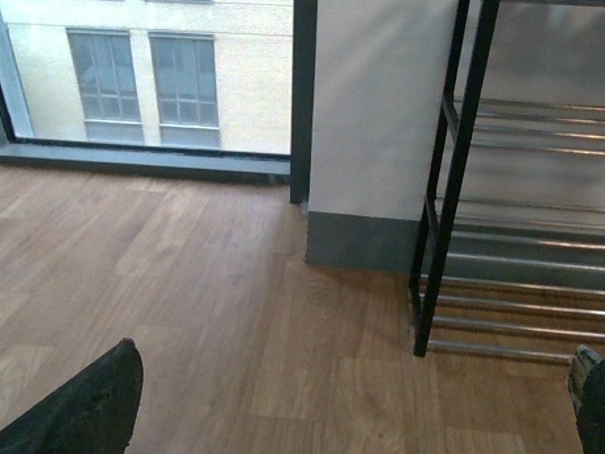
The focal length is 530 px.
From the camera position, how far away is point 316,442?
66.5cm

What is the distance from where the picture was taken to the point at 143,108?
1.469 meters

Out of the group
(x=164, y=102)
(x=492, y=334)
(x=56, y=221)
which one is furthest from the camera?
(x=164, y=102)

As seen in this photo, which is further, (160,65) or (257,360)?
(160,65)

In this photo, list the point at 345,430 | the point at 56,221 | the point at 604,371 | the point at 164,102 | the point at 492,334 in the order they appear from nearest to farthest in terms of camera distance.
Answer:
the point at 604,371, the point at 345,430, the point at 492,334, the point at 56,221, the point at 164,102

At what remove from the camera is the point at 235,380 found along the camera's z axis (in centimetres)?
75.3

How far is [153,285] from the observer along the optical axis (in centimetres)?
96.6

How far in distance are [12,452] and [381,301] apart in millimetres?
877

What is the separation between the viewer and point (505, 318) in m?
0.877

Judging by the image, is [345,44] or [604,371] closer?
[604,371]

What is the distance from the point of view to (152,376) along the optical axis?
0.759m

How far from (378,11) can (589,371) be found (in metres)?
0.749

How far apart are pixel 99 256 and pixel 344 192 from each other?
51.2cm

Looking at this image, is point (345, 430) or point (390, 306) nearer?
point (345, 430)

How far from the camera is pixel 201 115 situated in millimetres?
1465

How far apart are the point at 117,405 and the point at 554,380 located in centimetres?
81.1

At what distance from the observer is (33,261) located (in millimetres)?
1028

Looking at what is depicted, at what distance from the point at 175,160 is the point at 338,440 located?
38.45 inches

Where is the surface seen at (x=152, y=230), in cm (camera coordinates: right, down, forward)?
(-32.8, 0.8, 114.9)

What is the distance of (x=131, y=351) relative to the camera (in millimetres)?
94

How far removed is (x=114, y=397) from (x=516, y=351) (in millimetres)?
806

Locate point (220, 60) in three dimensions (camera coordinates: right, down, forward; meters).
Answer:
(-0.214, -0.435, 1.393)

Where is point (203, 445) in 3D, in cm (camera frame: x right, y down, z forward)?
(-12.6, 27.9, 65.8)
